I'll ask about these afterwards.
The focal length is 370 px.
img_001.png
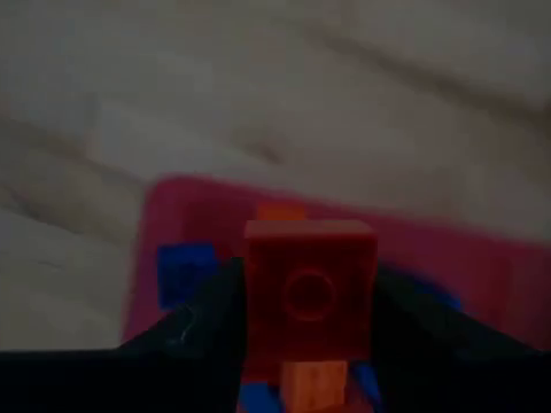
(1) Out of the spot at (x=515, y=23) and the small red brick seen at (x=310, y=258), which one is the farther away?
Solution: spot at (x=515, y=23)
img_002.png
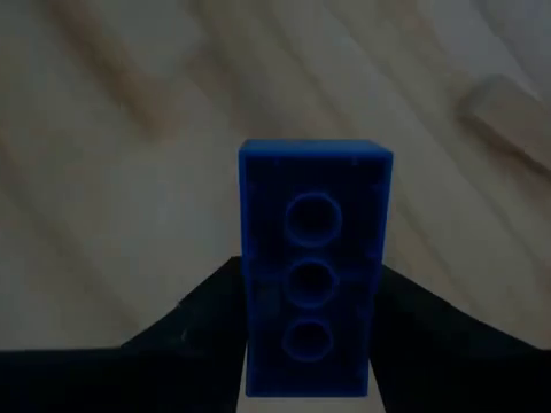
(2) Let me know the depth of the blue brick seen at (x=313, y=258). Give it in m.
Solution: 0.079
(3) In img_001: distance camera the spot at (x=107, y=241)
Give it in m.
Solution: 0.251
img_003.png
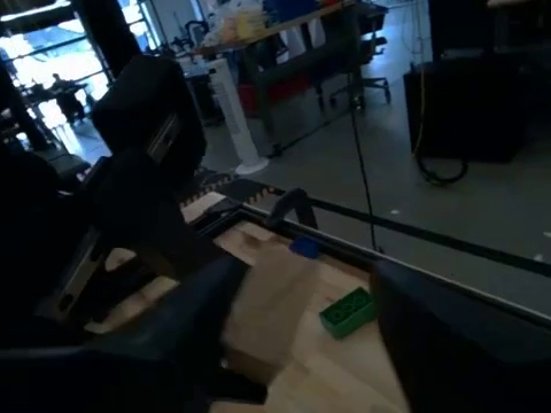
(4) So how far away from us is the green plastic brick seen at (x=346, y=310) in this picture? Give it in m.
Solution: 0.432
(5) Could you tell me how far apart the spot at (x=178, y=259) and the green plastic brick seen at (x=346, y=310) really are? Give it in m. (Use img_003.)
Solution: 0.334
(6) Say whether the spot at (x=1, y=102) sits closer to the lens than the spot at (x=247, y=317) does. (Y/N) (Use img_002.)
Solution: N.
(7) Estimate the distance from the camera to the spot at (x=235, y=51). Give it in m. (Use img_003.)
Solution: 2.995
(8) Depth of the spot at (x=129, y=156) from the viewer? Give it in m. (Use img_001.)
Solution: 0.249
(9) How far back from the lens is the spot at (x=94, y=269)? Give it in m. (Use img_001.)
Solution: 0.252
